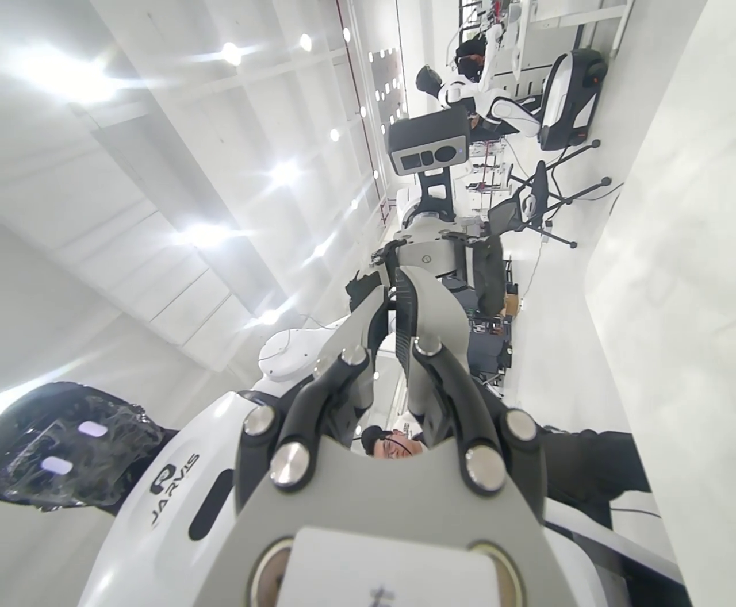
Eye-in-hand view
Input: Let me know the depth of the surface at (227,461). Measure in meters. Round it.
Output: 0.35 meters
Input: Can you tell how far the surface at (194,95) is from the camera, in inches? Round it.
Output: 108 inches
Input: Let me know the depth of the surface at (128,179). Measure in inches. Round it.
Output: 93 inches
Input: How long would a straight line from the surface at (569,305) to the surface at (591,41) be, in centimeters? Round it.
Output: 219 centimeters
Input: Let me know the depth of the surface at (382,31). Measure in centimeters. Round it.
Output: 478 centimeters
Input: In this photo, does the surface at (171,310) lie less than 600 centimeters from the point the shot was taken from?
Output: Yes
